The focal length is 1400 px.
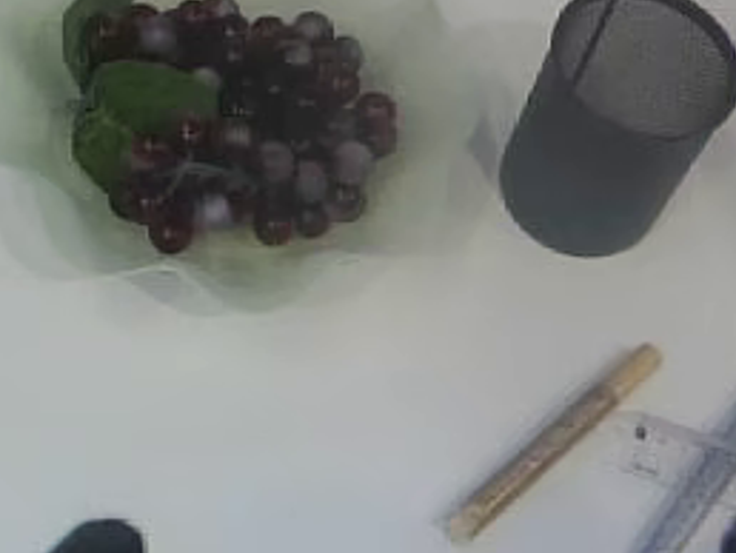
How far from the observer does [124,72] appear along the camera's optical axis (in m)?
0.578

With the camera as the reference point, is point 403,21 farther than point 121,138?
Yes

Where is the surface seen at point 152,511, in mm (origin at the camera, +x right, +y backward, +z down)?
(-86, -564, 94)

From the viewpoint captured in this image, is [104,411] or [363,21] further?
[363,21]

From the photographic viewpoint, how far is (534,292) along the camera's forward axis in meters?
0.638

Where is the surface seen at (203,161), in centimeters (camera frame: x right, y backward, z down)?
(-6.7, -57.5, -4.7)

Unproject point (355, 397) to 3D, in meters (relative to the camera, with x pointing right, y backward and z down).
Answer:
(-0.005, -0.601, 0.052)

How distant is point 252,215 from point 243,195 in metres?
0.015

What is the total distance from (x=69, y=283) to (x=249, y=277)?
0.254ft

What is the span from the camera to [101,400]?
22.95 inches

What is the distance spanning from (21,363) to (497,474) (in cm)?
20.3

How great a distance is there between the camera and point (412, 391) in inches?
23.84

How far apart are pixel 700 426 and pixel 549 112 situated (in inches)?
6.14

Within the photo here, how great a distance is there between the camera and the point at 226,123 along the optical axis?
0.577 metres

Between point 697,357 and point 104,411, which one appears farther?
point 697,357

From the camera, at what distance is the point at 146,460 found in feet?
1.882

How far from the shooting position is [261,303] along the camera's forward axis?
0.613 meters

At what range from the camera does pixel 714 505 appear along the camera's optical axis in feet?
1.967

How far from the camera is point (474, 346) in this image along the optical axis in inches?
24.43

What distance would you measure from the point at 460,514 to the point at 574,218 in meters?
0.144

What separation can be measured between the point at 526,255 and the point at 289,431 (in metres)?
0.142
